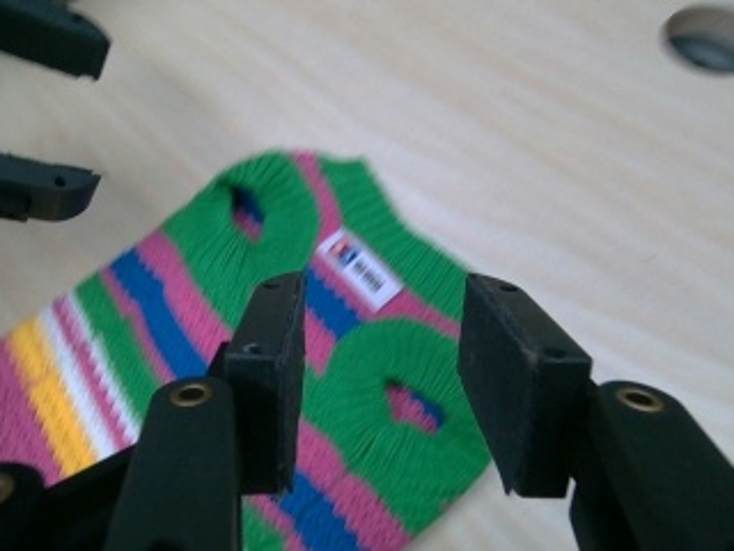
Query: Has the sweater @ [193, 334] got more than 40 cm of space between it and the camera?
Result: No.
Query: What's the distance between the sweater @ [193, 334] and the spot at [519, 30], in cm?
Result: roughly 22.2 cm
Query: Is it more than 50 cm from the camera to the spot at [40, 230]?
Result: No.
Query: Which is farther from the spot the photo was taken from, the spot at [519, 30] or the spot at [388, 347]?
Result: Probably the spot at [519, 30].
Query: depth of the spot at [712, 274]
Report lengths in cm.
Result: Estimated at 20.3 cm.
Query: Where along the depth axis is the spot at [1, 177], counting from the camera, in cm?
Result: About 13.5 cm from the camera.
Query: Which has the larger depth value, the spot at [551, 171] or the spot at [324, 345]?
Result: It's the spot at [551, 171].
